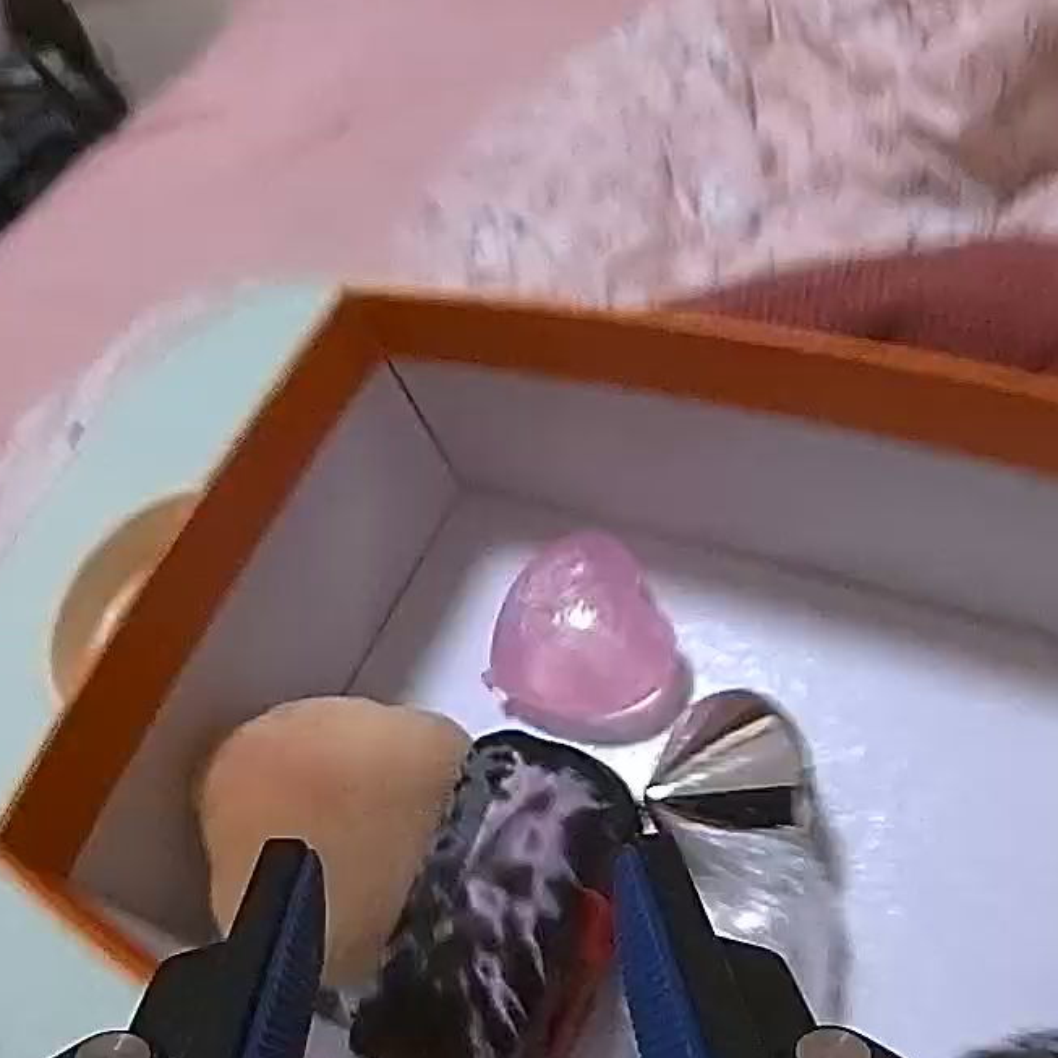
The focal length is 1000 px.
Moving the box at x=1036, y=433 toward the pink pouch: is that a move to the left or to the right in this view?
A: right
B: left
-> B: left
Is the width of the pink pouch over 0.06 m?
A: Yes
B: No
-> B: No
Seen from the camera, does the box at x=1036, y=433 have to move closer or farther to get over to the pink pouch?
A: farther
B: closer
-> A: farther
